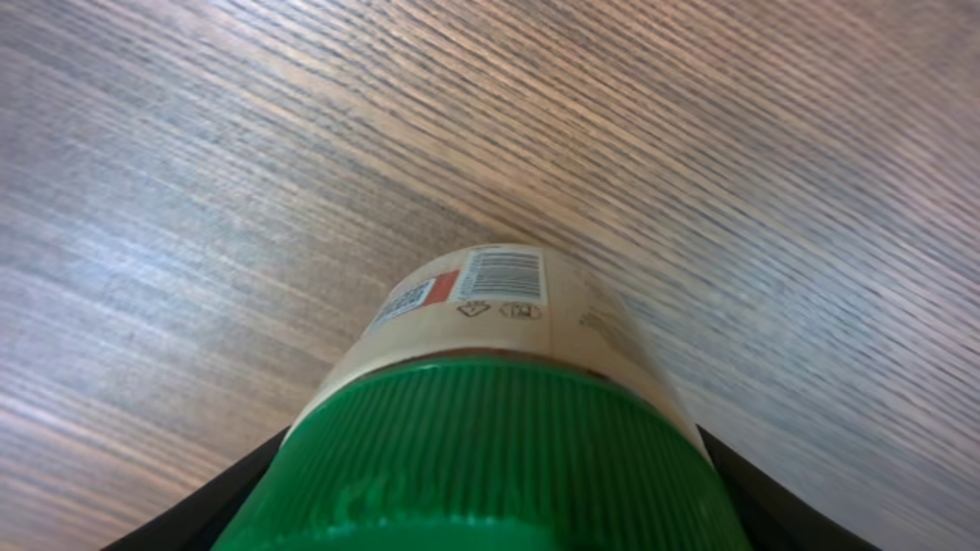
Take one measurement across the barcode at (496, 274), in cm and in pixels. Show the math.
Real size ≈ 1.7 cm
Edge pixels: (464, 273), (542, 276)
Apparent size = √((542 - 464)² + (276 - 273)²) = 78 px
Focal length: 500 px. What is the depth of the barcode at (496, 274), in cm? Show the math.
Distance = focal length × real size / apparent size = 500 × 1.7 / 78 = 10.9 cm
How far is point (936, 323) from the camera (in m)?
0.150
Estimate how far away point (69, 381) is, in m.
0.168
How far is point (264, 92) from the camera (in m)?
0.131
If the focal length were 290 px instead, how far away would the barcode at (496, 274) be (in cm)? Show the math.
Distance = focal length × real size / apparent size = 290 × 1.7 / 78 = 6.3 cm
